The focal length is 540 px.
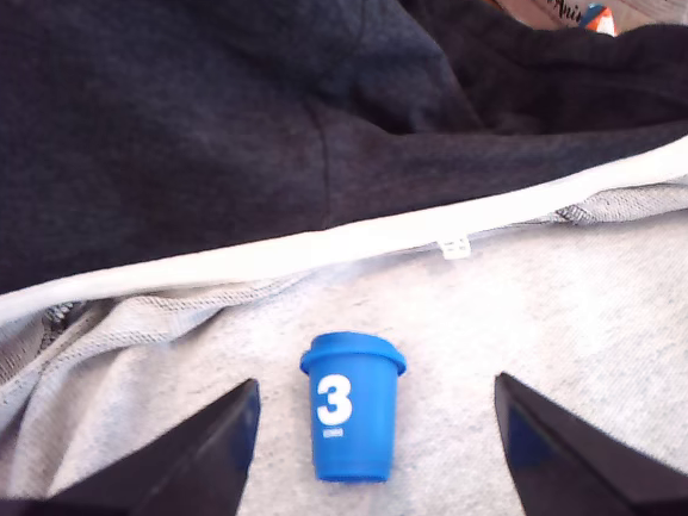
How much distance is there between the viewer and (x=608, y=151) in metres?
0.23

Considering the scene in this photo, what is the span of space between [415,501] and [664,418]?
0.10 metres

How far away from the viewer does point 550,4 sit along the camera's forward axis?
0.34 meters

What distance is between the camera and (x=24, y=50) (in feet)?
0.53

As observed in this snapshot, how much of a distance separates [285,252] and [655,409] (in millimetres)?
148

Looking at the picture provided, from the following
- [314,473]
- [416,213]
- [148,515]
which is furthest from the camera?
[416,213]

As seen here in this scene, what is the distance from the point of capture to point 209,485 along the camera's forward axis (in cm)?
10.2

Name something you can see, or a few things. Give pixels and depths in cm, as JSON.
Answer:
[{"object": "black garment", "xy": [206, 113], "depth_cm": 18.6}, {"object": "capsule", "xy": [351, 406], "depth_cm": 17.4}, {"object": "grey cloth", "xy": [588, 328], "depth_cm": 21.6}]

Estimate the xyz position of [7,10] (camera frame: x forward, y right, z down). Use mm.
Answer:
(154, -94, -70)

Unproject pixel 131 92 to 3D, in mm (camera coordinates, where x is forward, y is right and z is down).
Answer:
(173, -67, -52)

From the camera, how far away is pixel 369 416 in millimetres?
173

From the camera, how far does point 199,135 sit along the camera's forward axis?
0.604ft

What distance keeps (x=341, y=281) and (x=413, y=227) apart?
0.04m

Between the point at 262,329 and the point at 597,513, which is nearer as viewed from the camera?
the point at 597,513

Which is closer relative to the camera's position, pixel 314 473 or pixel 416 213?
pixel 314 473

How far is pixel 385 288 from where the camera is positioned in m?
0.23

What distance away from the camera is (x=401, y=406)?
0.647ft

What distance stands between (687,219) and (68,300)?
10.59 inches
